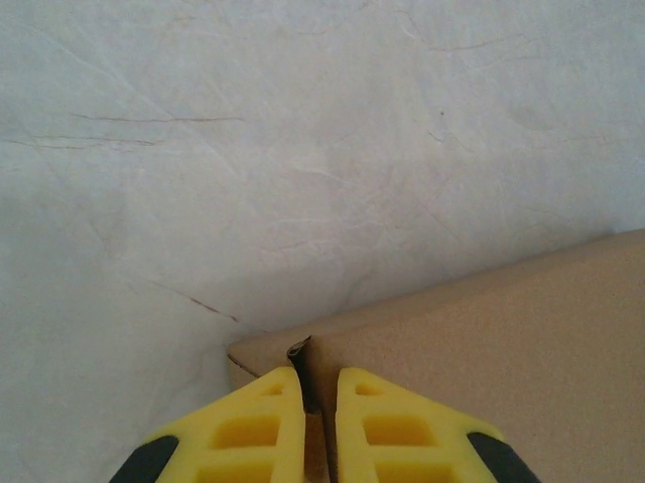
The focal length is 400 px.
To line the gripper up with the box @ (x=504, y=342), it needs to move six centimetres right.
In this image, the depth of the box @ (x=504, y=342) is roughly fourteen centimetres.
